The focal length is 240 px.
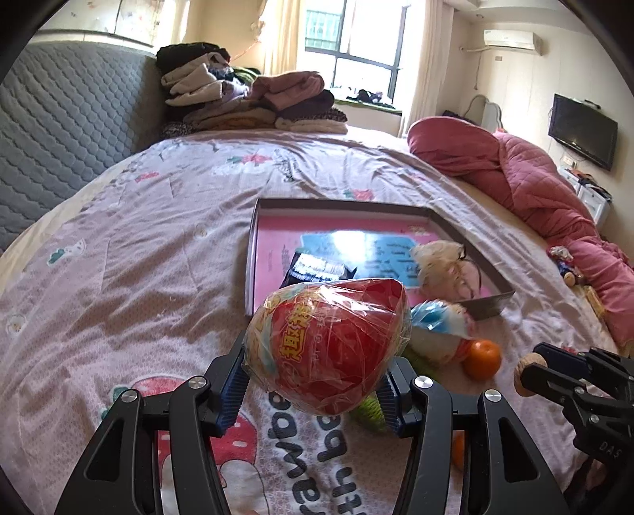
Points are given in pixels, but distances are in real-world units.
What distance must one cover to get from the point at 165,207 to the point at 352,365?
0.402 metres

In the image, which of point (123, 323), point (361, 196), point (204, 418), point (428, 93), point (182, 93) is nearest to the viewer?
point (204, 418)

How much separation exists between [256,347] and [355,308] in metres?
0.039

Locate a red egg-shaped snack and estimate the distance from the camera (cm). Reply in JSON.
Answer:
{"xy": [325, 345], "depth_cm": 7.0}

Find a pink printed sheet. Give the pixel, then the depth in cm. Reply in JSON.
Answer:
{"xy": [159, 238], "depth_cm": 27.7}

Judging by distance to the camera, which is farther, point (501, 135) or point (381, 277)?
point (501, 135)

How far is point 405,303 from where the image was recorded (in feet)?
0.291

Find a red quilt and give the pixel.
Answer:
(535,178)

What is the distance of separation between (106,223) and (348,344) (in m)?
0.426

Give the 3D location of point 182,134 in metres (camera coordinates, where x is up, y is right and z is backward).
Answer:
(0.691, -0.661, -0.961)

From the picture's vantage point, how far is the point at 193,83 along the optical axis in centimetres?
83.8

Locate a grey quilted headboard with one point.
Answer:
(60, 119)

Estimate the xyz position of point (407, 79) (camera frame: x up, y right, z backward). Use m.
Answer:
(2.560, 1.248, -2.318)

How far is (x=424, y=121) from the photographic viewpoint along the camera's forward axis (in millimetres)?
778

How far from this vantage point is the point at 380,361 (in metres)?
0.075

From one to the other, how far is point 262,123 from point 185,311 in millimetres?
1183

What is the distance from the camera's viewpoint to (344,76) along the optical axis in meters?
2.601

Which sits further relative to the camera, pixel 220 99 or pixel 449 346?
pixel 220 99

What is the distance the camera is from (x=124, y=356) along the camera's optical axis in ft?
0.507

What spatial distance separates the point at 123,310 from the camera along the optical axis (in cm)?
18.7

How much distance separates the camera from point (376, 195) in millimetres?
482
